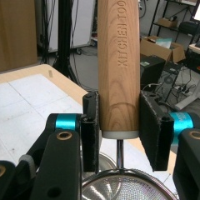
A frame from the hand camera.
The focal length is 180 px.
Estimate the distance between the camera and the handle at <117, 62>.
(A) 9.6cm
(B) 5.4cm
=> (A) 9.6cm
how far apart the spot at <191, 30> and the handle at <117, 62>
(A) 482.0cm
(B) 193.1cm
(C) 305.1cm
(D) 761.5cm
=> (C) 305.1cm
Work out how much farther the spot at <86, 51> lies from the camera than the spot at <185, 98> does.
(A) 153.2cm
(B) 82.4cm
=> (B) 82.4cm
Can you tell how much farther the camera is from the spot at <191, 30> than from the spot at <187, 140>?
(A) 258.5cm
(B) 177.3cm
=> (A) 258.5cm
